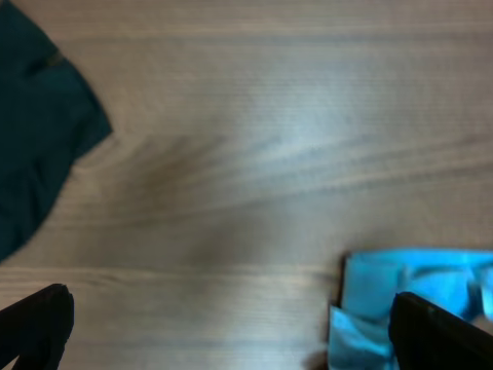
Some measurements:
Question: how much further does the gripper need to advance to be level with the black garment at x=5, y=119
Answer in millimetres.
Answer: 207

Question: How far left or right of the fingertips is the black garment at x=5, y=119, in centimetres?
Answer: 19.5 to the left

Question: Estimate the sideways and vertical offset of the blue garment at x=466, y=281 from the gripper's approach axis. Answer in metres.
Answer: 0.203 to the right, then 0.129 down

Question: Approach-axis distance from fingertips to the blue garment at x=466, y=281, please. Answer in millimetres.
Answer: 152

